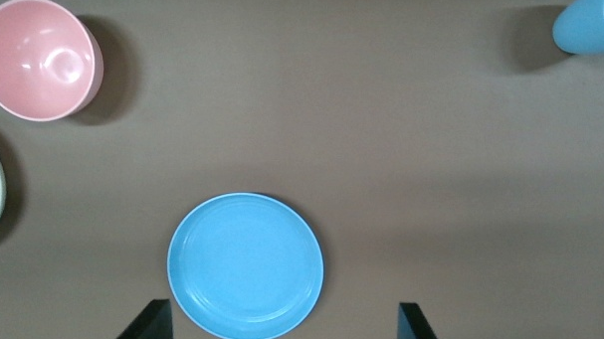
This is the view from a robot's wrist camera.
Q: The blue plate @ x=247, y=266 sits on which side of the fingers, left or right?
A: left
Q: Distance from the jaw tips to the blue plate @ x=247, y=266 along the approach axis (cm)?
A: ~33.5 centimetres
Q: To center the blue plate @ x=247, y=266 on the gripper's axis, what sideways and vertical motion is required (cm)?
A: left 7.4 centimetres; down 10.6 centimetres
